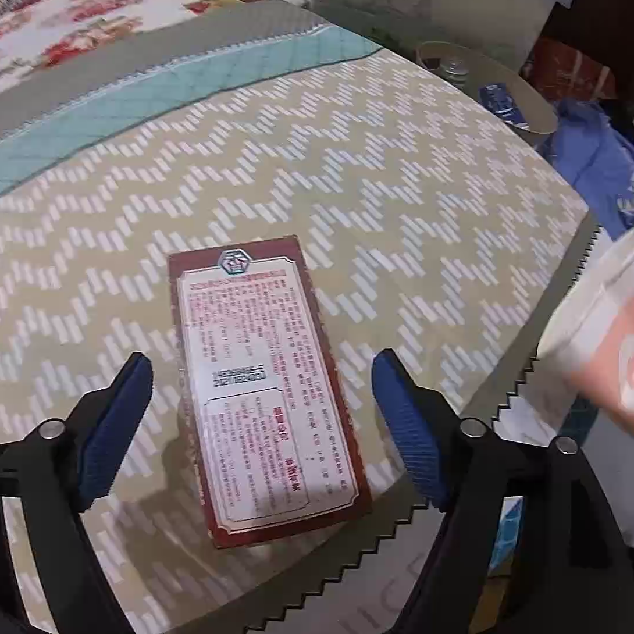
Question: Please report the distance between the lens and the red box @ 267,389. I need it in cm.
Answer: 14.6

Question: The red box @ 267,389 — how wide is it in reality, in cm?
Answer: 6.6

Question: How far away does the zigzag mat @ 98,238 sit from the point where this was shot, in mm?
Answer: 183

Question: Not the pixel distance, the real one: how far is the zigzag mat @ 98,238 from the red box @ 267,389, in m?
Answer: 0.121

